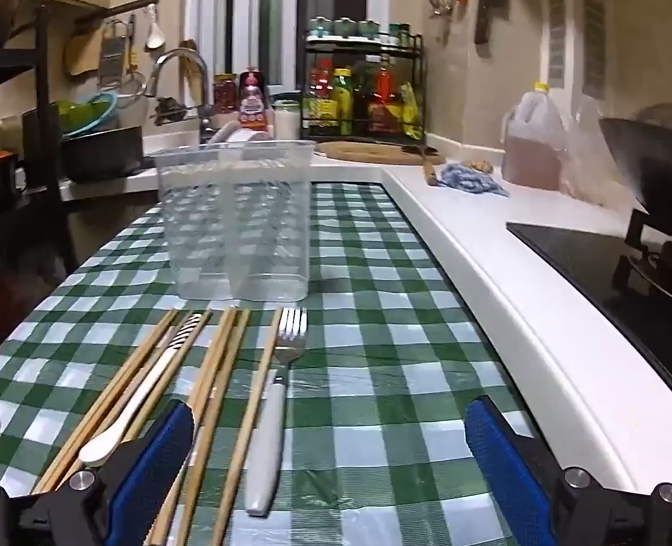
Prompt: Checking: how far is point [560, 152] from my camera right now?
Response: 712mm.

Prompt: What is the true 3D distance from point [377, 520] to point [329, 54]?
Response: 1303mm.

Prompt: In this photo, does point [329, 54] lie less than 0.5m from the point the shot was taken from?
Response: No.

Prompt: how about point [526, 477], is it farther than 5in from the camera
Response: No.

